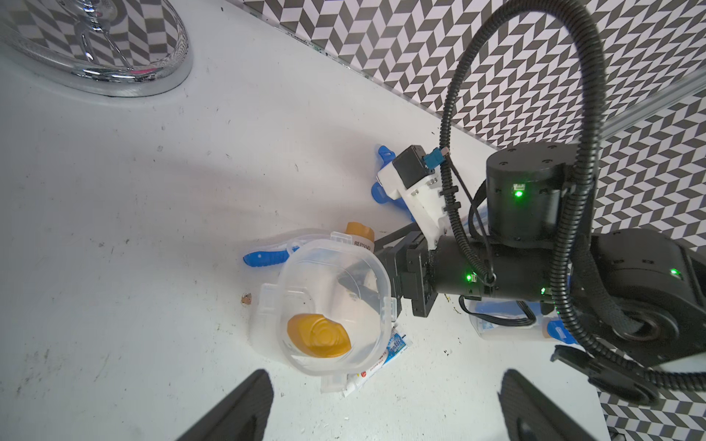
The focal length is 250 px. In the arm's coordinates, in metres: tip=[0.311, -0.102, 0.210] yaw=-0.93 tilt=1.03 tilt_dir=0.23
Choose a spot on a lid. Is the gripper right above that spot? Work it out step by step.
Lid: pixel (111, 48)
Spot straight below the gripper: (265, 366)
Offset right in the image ≈ -0.189 m
Offset up in the image ≈ 0.262 m
Image right, in the arm's axes = (cos(yaw), sin(yaw)) = (cos(-0.93), sin(-0.93)) = (0.598, -0.802)
Image up, in the arm's axes = (-sin(yaw), cos(yaw)) = (0.802, 0.598)
Move = offset right * image right + offset up * image up = -0.189 * (0.598, -0.802) + 0.262 * (0.802, 0.598) = (0.097, 0.308) m
Target = tip + move = (0.311, -0.102) + (0.097, 0.308) = (0.408, 0.206) m
Distance to move = sqrt(0.097^2 + 0.308^2) = 0.323 m
Lined up (within 0.02 m)? 0.323 >= 0.02, so no
